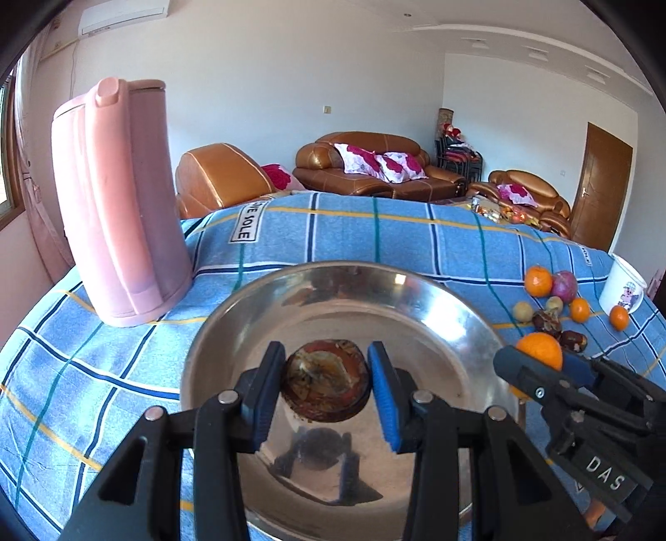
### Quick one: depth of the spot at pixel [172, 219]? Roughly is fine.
Somewhere near 22cm.

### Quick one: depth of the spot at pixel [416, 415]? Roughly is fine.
Somewhere near 7cm.

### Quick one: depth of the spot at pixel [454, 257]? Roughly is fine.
Somewhere near 30cm.

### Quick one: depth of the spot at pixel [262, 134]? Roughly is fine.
Somewhere near 205cm.

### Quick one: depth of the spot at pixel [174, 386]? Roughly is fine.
Somewhere near 15cm.

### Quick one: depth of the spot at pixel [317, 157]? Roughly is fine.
Somewhere near 219cm.

